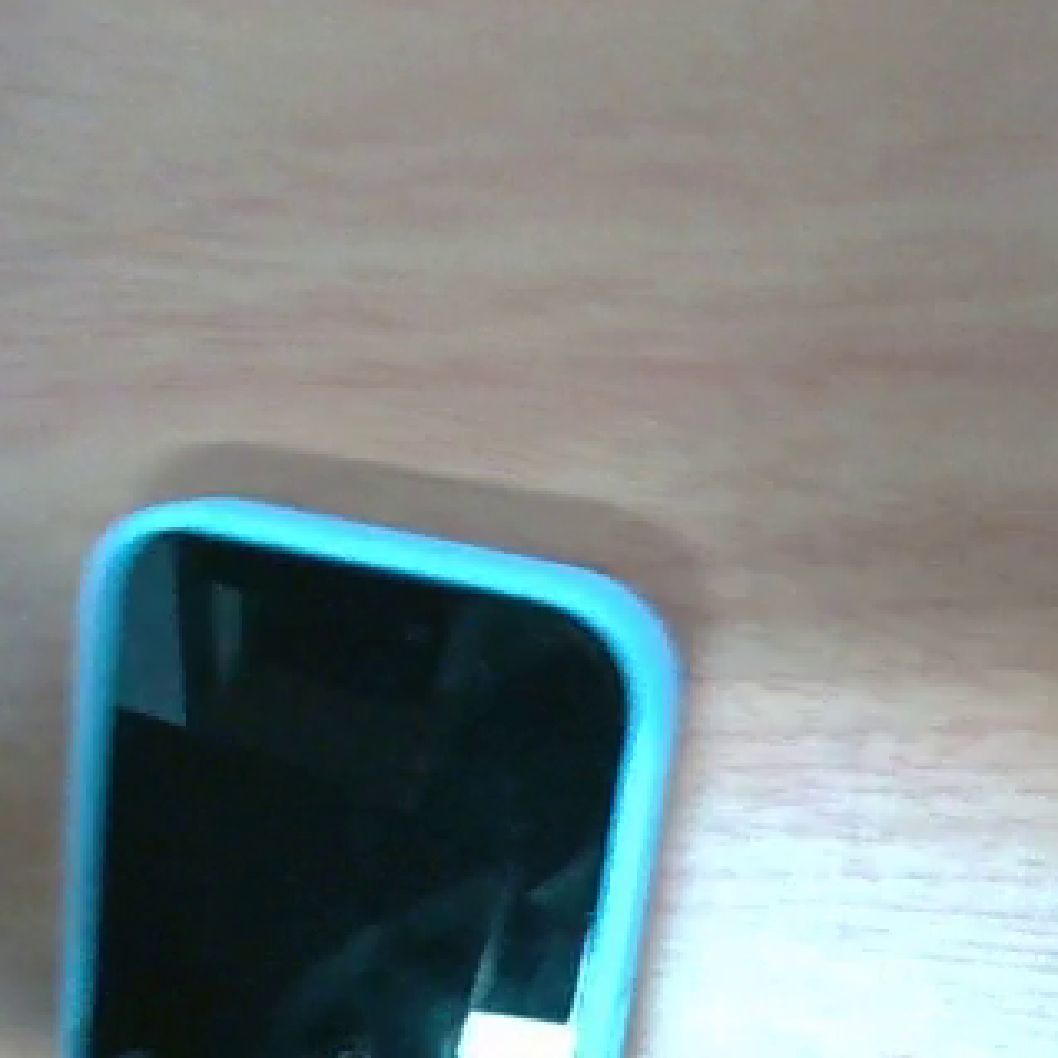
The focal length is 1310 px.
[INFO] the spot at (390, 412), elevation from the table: 0 millimetres
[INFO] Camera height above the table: 148 millimetres
